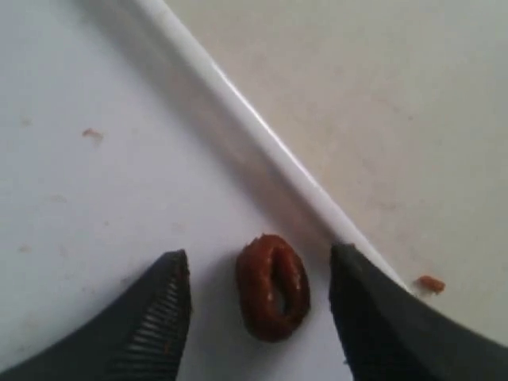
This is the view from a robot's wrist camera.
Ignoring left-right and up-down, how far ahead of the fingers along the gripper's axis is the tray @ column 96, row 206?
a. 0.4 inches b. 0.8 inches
a.

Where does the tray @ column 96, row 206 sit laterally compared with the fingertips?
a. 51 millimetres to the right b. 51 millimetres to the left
b.

